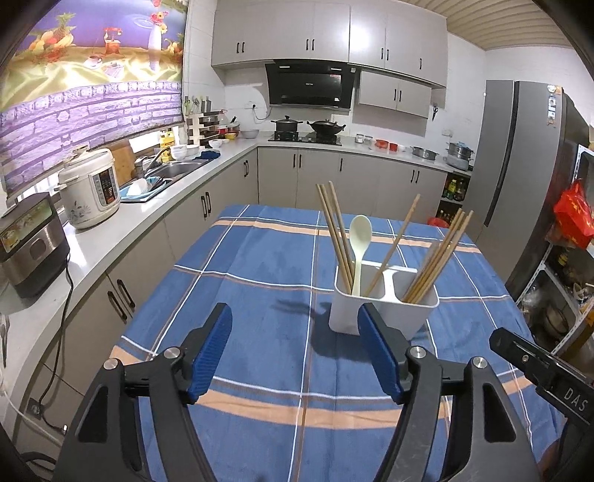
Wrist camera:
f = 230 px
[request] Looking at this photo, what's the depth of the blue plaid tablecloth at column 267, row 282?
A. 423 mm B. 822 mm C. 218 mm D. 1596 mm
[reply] A.
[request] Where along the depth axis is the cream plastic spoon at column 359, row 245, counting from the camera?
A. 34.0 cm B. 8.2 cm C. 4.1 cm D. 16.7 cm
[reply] A.
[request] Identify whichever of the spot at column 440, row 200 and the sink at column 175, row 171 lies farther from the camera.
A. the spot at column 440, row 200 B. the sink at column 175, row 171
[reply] A.
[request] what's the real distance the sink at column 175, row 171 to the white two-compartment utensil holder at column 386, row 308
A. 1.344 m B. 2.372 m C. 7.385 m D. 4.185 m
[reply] A.
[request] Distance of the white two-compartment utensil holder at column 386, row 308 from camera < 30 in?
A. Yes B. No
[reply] A.
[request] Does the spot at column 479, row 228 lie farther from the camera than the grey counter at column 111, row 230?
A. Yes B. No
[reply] A.
